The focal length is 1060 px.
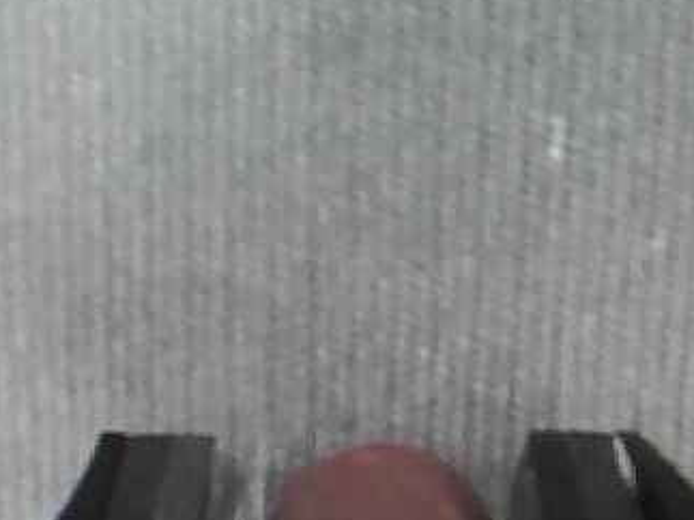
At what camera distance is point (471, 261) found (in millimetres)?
123

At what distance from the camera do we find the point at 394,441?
0.129 metres

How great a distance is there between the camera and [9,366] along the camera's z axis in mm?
130

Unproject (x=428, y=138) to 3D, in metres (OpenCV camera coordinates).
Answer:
(0.009, -0.014, 0.121)

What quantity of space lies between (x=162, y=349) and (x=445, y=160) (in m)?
0.041

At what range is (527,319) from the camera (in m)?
0.125

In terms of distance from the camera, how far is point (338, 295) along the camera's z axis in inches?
4.93

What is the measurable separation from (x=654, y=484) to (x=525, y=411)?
2.8cm

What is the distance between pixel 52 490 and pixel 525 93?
2.94 inches

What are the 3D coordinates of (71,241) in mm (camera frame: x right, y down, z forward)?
(-32, -2, 126)

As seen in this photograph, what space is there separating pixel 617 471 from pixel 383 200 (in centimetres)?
4.0

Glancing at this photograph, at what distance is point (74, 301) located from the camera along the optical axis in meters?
0.128

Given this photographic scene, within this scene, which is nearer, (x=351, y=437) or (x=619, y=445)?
(x=619, y=445)

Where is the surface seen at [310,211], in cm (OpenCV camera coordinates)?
(-0.4, -0.6, 12.3)

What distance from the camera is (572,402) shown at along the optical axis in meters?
0.127

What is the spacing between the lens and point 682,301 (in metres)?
0.124

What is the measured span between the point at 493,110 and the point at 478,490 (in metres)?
0.046

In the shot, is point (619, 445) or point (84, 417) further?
point (84, 417)

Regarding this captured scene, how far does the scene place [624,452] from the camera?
4.24 inches
